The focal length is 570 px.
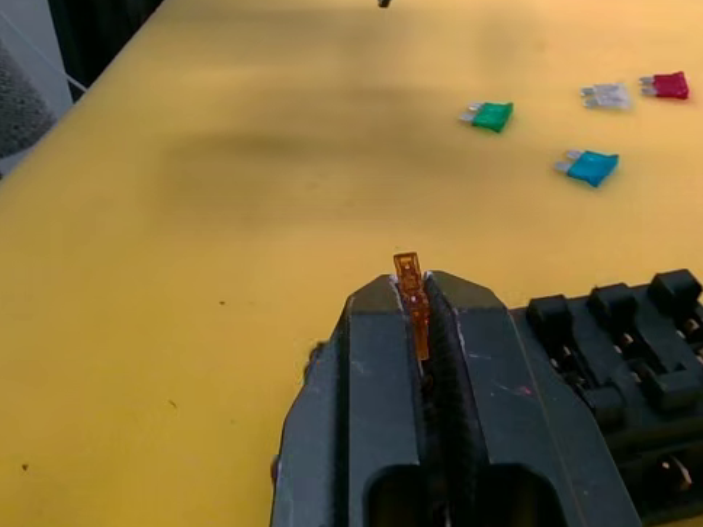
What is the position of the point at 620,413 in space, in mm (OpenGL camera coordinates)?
(53, -30, -113)

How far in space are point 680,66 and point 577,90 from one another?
0.199ft

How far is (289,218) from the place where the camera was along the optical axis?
0.657 feet

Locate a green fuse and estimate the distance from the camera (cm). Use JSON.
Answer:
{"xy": [490, 115], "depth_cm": 23.6}

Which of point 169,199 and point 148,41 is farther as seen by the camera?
point 148,41

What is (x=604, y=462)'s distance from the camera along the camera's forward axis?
6.1 centimetres

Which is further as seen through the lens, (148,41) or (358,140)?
(148,41)

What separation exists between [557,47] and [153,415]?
0.851 feet

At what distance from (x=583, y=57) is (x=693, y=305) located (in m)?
0.188

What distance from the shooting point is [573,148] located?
0.733ft

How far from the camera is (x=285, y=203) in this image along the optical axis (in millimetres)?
207

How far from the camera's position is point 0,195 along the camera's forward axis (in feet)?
0.718

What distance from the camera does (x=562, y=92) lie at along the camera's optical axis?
0.839 ft

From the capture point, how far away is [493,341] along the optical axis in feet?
0.238

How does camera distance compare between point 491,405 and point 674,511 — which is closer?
point 491,405

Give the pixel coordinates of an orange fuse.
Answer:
[410,295]

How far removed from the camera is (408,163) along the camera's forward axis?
0.732 feet

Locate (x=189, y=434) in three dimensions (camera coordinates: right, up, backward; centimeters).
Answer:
(-4.0, -4.2, -14.2)

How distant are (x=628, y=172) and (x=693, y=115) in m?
0.058
